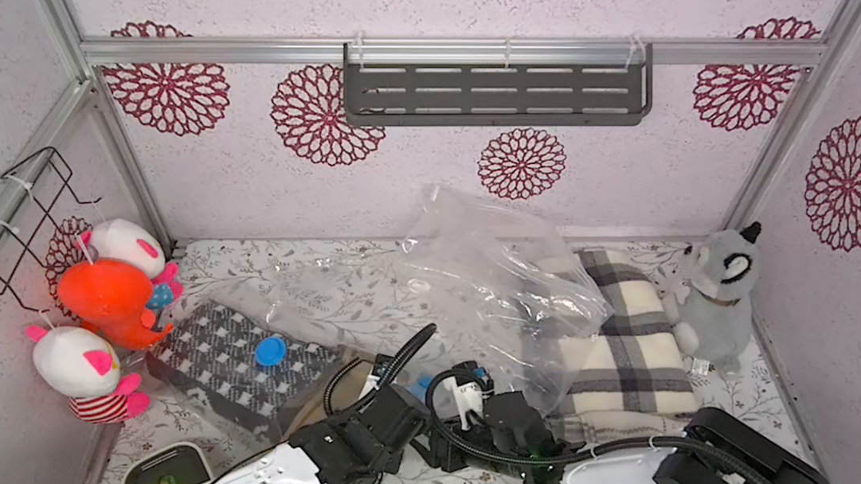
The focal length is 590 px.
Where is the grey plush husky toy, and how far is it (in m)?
(702, 318), 0.987 m
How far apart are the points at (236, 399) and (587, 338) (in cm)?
59.3
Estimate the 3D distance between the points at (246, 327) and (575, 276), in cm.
56.6
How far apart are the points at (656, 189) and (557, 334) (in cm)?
39.0
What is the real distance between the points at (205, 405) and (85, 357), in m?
0.208
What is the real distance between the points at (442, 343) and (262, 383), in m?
0.325
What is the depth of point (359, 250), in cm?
122.5
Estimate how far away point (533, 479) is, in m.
0.712
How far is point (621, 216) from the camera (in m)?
1.244
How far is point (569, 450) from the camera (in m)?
0.728
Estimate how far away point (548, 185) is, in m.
1.186
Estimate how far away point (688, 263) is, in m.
0.989
